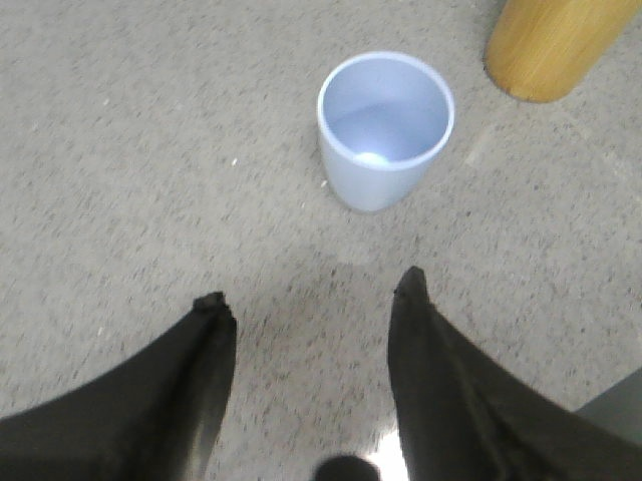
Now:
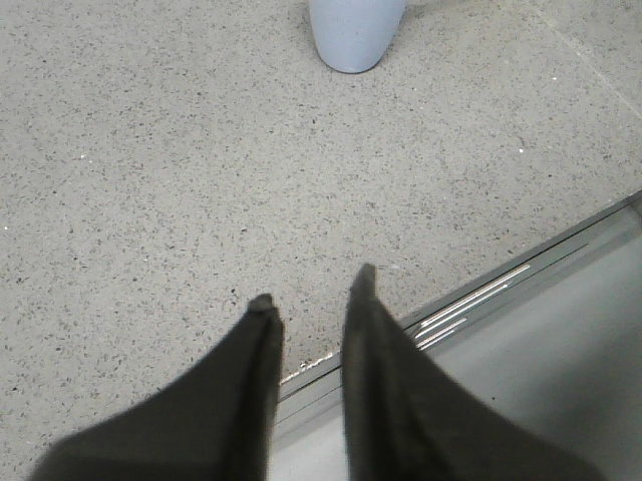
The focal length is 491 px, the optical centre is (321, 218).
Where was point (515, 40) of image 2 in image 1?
[545, 159]
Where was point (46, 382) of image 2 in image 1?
out of view
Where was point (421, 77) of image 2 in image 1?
[445, 213]
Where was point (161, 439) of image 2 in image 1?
on the gripper
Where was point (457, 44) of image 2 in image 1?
[483, 168]
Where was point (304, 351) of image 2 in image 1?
out of view
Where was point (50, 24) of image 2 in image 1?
[54, 169]
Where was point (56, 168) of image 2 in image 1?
[73, 350]
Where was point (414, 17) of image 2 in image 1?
hidden
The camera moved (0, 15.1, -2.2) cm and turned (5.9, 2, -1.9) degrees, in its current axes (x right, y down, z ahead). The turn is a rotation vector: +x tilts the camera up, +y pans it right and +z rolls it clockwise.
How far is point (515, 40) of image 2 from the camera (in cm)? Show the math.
In image 1: (545, 159)
Lens distortion: small
Corrected for the turn = (545, 159) rotated by (-5.9, -2, 1.9) degrees = (524, 217)
Disparity in y = 217 - 40 = 177 px
Pixels from centre = 217 - 218 = -1 px
Depth = (focal length * move down - pixels from centre * move ahead) / disparity = (491 * 15.1 - (-1) * (-2.2)) / 177 = (7414.1 - 2.2) / 177 = 7411.9 / 177 = 41.9 cm
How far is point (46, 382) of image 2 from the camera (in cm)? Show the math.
In image 1: out of view, so can't triangulate
Estimated depth: about 27.7 cm
